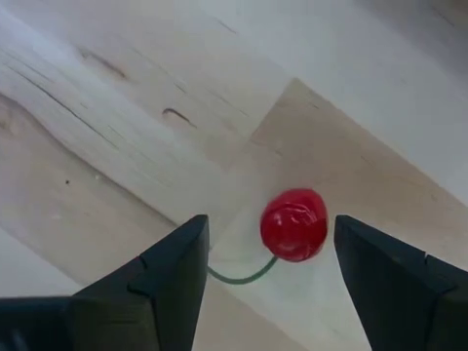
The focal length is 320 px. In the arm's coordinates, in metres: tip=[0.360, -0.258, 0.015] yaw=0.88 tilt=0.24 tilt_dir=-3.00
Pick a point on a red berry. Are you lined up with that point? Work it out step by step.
Red berry: at (292, 224)
Going straight down, the gripper lands at: (281, 227)
Offset right in the image ≈ 0.004 m
Offset up in the image ≈ 0.001 m
Image right, in the arm's axes = (cos(yaw), sin(yaw)) = (cos(0.88), sin(0.88)) = (0.637, 0.771)
Image up, in the arm's axes = (-sin(yaw), cos(yaw)) = (-0.771, 0.637)
Move = offset right × image right + offset up × image up = 0.004 × (0.637, 0.771) + 0.001 × (-0.771, 0.637) = (0.002, 0.004) m
Goal = tip + move = (0.360, -0.258) + (0.002, 0.004) = (0.362, -0.254) m
Length of the move = √(0.002² + 0.004²) = 0.004 m
Lined up (within 0.02 m)? 0.004 < 0.02, so yes
